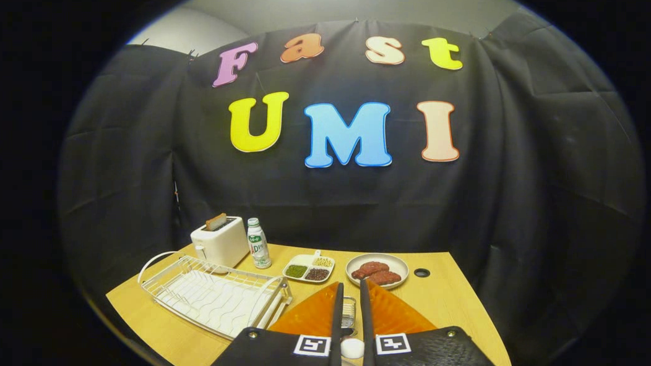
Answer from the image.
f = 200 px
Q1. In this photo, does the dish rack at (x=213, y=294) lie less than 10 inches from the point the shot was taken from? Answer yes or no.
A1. No.

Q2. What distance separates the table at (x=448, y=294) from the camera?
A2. Roughly 16.1 inches from the viewpoint.

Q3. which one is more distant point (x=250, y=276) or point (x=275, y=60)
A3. Point (x=275, y=60).

